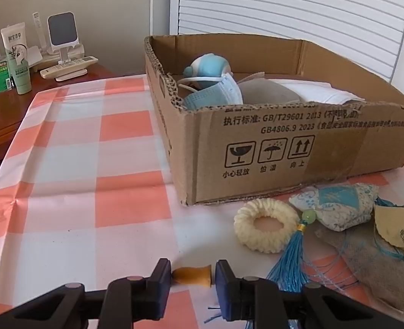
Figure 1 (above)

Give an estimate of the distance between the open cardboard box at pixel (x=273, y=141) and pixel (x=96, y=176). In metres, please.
about 0.143 m
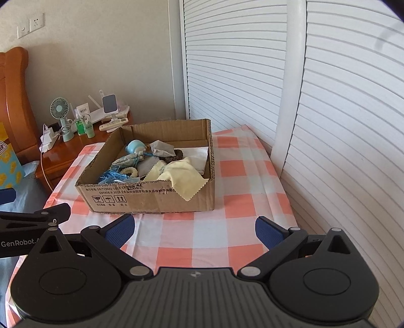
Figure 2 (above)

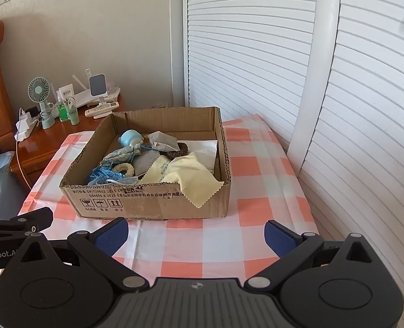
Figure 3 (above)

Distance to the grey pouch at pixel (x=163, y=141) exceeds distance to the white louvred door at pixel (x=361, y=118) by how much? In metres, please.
about 0.106 m
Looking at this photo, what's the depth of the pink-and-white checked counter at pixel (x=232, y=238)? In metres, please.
about 0.289 m
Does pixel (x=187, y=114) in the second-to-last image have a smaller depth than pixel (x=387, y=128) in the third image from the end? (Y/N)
N
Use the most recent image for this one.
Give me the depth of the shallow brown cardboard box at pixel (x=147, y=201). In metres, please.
about 0.281 m
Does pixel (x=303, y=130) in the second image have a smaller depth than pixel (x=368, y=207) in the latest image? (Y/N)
N
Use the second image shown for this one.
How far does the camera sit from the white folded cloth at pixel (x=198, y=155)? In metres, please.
about 0.420 m
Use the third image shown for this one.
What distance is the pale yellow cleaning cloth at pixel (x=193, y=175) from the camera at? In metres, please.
about 0.260 m
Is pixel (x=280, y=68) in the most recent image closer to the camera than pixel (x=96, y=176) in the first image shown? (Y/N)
N
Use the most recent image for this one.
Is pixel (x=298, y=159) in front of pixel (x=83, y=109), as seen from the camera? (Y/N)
Y
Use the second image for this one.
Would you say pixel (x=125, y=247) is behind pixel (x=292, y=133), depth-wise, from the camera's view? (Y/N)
N
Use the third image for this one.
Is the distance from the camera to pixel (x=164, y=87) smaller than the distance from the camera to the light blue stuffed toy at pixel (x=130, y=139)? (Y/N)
N
